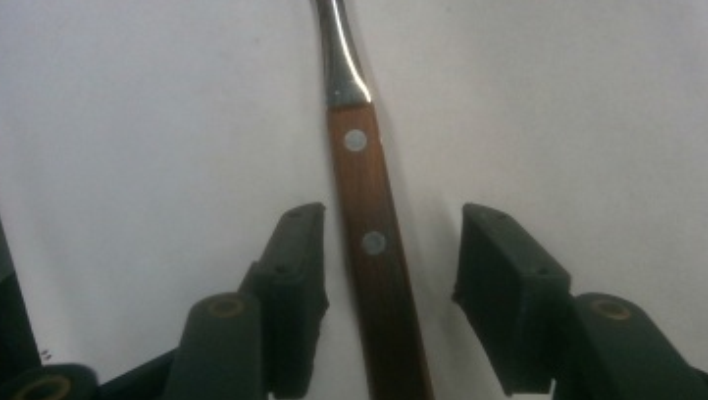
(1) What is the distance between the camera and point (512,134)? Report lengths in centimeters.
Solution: 11.9
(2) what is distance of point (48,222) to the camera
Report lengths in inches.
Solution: 4.9
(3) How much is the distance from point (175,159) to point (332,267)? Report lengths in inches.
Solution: 2.2
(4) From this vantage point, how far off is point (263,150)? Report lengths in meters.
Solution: 0.123
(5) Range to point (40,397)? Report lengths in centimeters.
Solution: 5.3
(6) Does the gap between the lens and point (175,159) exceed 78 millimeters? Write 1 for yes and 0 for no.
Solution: 1
